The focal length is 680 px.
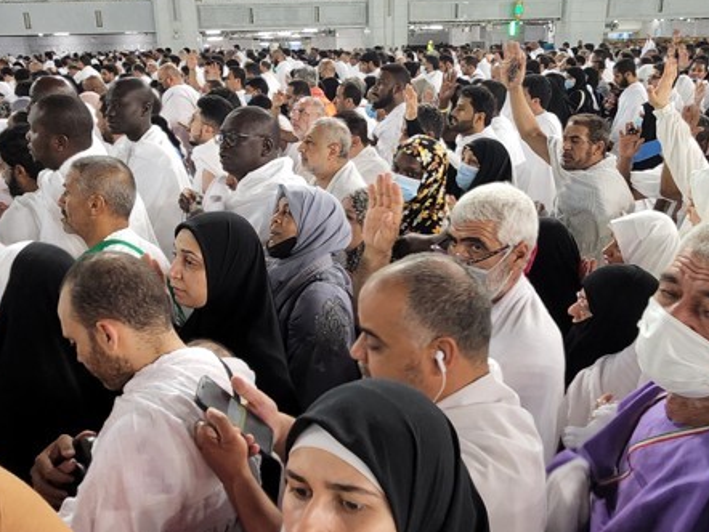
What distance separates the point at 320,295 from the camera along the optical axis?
3.03 metres

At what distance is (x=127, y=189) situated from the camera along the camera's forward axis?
290cm

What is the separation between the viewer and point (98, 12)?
18336mm

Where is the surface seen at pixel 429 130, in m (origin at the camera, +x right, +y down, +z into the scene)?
(0.60, -1.14, 5.85)

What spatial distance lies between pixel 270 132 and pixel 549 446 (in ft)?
8.47

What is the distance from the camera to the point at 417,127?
621 centimetres

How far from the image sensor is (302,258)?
330 centimetres

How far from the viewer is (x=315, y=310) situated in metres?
2.98

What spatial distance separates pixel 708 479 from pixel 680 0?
22.6 m

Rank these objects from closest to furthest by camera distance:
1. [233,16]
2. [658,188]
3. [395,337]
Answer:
[395,337] < [658,188] < [233,16]

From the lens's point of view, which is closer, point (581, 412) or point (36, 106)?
point (581, 412)

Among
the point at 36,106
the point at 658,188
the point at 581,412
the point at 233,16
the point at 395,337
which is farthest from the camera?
the point at 233,16

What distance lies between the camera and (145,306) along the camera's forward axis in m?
1.83

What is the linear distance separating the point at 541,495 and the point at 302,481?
809mm

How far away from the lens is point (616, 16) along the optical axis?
20.7 metres

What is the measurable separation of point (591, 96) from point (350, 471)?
8414mm

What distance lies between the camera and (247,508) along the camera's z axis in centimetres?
175

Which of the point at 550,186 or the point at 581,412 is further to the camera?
the point at 550,186

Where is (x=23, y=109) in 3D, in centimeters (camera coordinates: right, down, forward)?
(-358, -166, 709)

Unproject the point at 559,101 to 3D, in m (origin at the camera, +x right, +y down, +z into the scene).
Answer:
(2.41, -1.96, 8.37)

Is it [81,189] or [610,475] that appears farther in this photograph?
[81,189]

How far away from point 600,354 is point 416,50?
51.8 ft

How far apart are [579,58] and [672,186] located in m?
10.1
